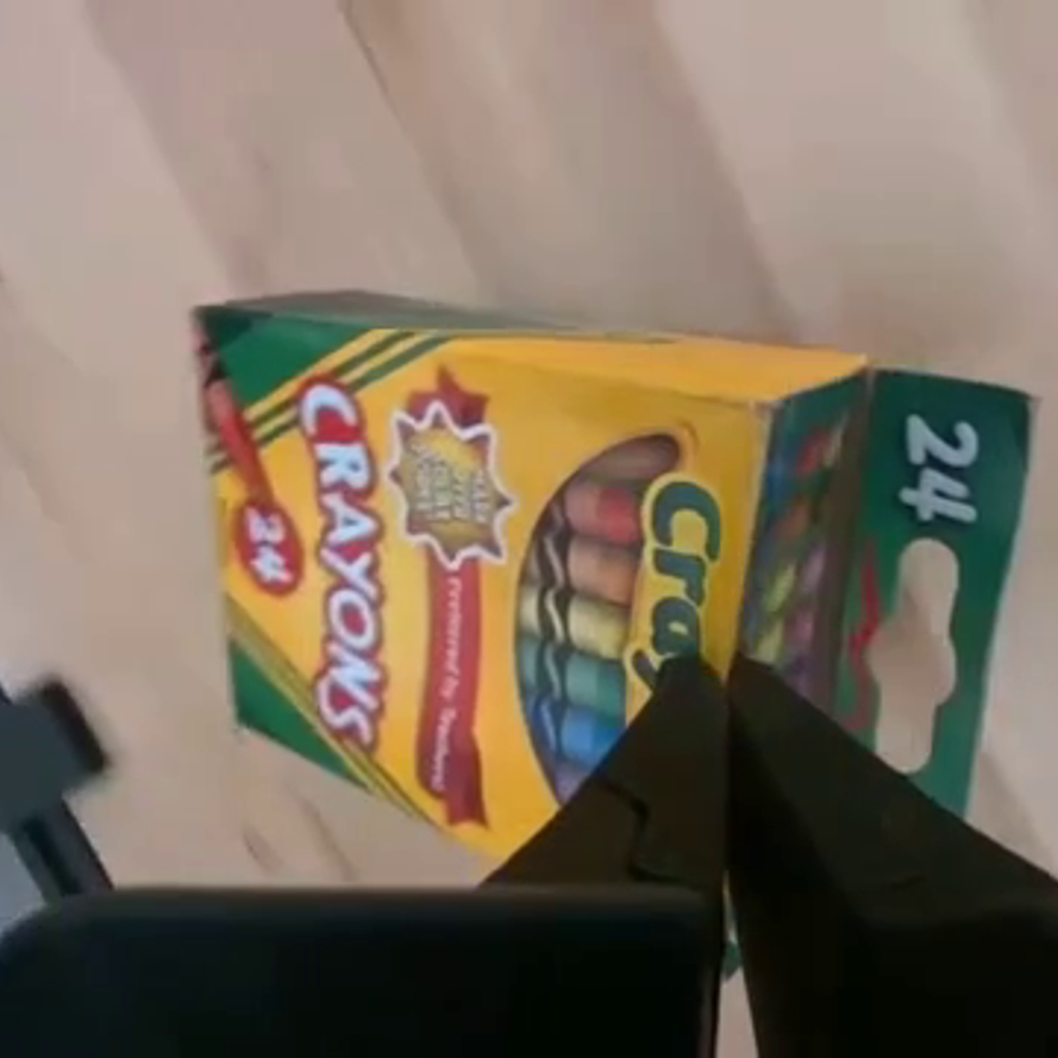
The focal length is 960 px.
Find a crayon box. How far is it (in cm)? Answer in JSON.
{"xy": [542, 504], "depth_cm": 11.3}
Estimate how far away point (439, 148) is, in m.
0.170
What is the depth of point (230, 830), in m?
0.213
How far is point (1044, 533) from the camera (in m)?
0.161
